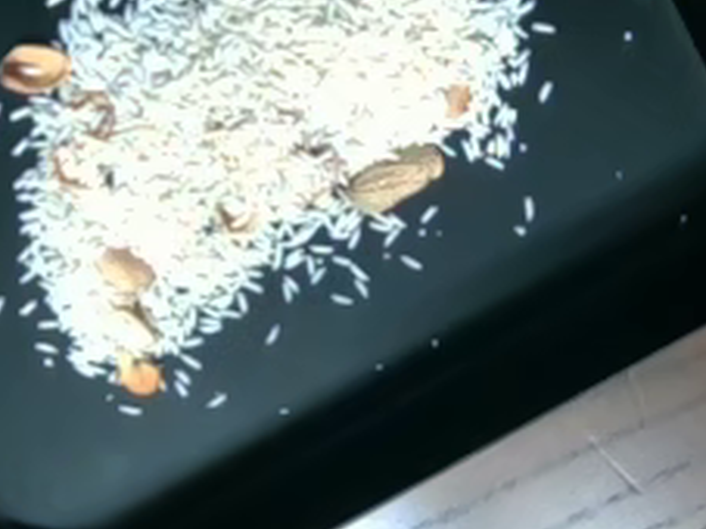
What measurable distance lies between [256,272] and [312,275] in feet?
0.05

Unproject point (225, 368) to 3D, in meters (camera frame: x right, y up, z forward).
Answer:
(-0.038, -0.031, 0.301)

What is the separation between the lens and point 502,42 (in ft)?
0.92

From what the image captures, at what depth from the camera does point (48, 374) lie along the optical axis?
0.30 m

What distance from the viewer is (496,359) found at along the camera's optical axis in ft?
0.97

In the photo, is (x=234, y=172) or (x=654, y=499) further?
(x=654, y=499)

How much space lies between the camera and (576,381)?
0.887 ft

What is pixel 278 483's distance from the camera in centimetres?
30.6

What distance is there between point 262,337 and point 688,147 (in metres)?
0.13

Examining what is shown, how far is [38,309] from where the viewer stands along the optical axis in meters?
0.30

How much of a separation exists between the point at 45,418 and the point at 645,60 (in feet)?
0.67

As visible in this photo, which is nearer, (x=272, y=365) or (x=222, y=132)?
(x=222, y=132)

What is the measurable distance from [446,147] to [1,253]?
0.13 m

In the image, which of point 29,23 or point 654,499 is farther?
point 654,499

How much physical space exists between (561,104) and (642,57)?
0.084 ft

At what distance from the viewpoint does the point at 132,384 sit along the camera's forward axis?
0.30 m

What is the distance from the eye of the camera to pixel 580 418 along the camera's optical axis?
1.012 feet

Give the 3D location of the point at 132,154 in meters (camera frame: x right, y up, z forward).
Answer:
(-0.061, 0.030, 0.282)

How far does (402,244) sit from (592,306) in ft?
0.19

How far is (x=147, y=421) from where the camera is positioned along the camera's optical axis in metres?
0.30

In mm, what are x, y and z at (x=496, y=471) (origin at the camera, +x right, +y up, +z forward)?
(45, -65, 312)
